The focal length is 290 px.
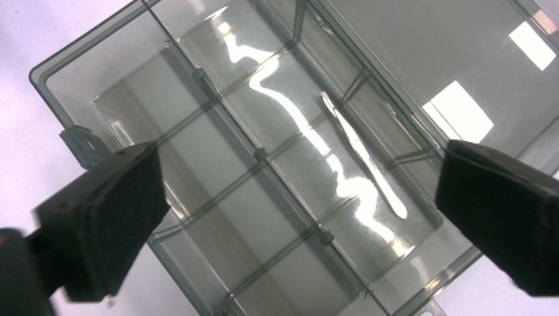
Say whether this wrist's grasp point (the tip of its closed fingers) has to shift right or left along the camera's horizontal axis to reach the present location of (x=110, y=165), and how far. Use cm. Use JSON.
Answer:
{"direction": "left", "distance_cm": 5.1}

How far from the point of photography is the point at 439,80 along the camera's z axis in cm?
17.8

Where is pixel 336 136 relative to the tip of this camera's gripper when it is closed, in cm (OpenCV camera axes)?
(2.6, -1.9, 6.0)

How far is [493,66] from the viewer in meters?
0.18

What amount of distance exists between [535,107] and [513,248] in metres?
0.16

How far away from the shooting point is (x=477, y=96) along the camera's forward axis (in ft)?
0.58

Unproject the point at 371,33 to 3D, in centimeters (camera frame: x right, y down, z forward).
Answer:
(5.9, -7.9, 18.2)

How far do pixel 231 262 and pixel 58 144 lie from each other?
4.95 inches

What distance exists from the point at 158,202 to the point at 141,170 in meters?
0.01

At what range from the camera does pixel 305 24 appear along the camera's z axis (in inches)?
6.88

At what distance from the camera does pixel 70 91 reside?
0.17m

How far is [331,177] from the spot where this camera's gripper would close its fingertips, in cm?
6.2

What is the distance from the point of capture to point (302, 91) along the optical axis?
175mm

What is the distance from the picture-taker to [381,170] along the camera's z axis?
0.558 feet

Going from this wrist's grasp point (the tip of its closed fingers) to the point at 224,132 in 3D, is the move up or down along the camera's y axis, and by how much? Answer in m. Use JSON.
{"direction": "up", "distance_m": 0.022}

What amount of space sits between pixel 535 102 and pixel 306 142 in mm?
145

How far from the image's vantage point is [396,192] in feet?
0.55

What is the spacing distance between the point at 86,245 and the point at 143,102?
13.6cm

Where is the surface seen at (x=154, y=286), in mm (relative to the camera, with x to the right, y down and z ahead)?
(-71, 73, 163)

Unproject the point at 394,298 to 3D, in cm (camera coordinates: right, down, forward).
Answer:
(6.7, 8.1, 16.4)

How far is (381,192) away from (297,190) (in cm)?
5.0

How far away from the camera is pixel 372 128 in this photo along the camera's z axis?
0.564 ft
